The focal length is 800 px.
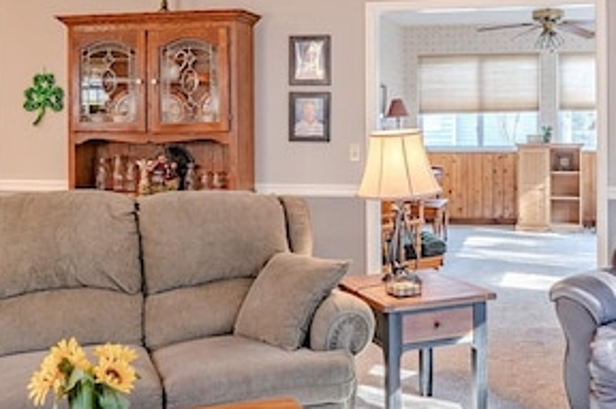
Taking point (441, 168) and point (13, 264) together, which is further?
point (441, 168)

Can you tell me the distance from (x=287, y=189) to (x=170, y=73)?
43.8 inches

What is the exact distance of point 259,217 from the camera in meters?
3.61

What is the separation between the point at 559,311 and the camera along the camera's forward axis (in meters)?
3.43

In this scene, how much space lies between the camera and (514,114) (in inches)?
381

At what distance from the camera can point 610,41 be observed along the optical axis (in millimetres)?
4900

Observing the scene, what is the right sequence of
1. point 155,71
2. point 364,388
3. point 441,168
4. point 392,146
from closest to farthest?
point 392,146, point 364,388, point 155,71, point 441,168

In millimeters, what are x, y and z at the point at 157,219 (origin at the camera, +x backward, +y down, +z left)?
(-3535, 54, 635)

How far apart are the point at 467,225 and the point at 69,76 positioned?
5.54 metres

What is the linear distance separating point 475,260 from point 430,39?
361cm

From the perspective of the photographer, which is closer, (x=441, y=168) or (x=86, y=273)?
(x=86, y=273)

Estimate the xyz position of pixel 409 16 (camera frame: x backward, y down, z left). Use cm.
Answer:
(-901, -217, -117)

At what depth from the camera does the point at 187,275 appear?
11.5ft

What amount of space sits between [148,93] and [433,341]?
2941 millimetres

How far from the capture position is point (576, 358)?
11.1ft

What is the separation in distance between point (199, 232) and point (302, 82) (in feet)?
7.35

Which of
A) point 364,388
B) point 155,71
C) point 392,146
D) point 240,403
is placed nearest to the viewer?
point 240,403

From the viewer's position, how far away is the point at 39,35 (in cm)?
597

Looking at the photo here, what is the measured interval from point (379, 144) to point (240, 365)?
1045 millimetres

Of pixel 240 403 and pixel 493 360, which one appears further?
pixel 493 360

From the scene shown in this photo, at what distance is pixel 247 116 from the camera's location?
5459 millimetres

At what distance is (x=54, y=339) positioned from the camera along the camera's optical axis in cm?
328

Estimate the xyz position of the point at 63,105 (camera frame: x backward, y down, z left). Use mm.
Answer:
(-5968, -727, 1760)
